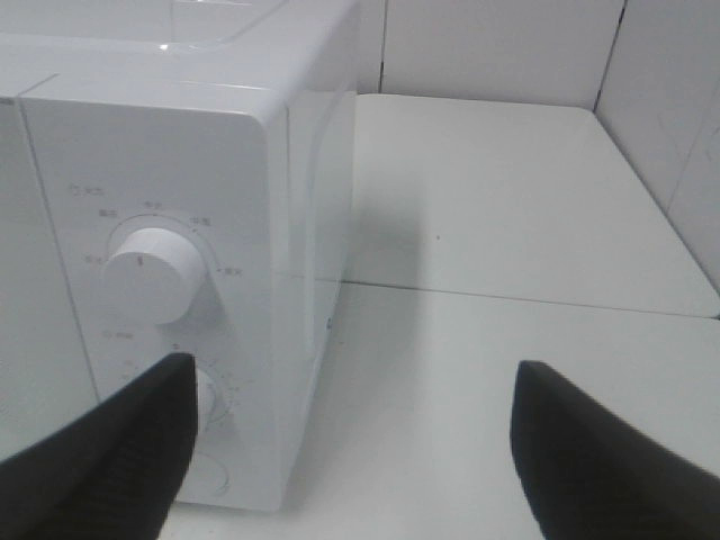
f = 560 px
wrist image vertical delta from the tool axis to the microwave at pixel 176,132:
0.04 m up
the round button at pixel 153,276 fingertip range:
0.14 m
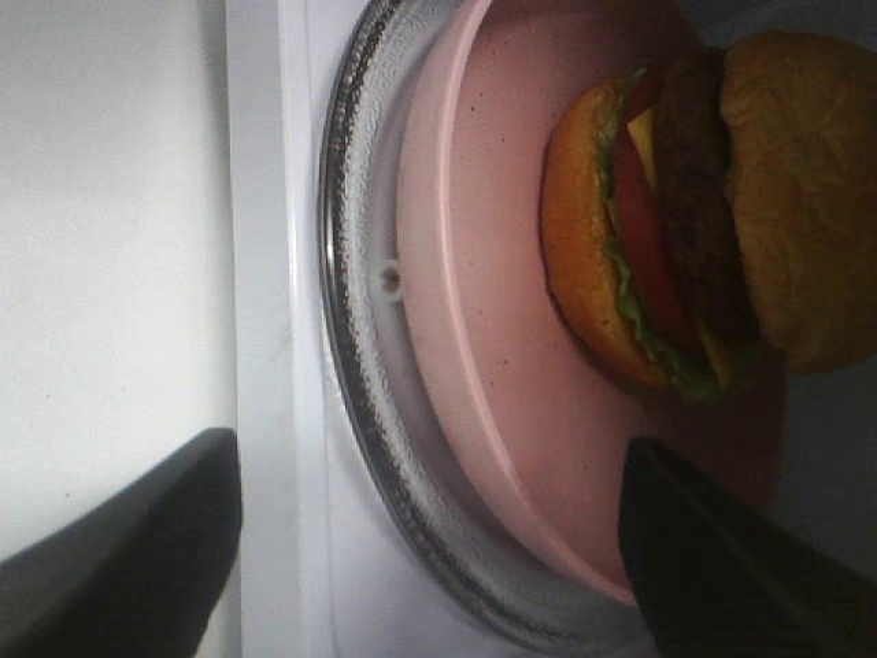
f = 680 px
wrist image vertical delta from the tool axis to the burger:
0.04 m up
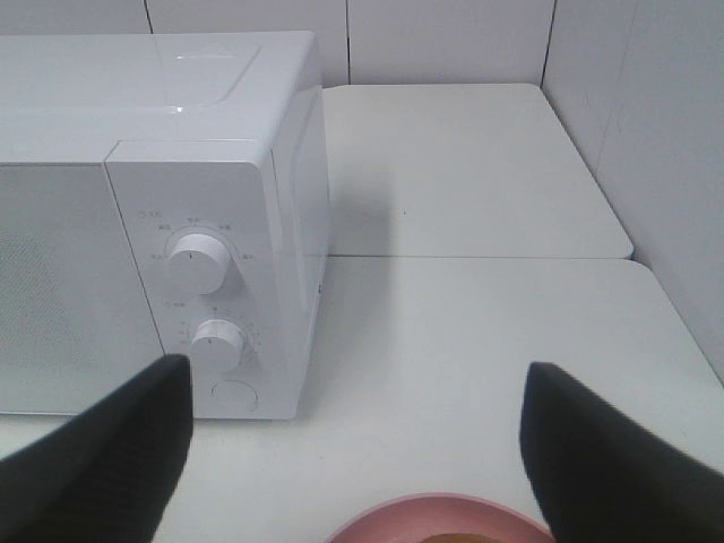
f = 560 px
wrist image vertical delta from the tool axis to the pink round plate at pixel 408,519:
0.23 m down
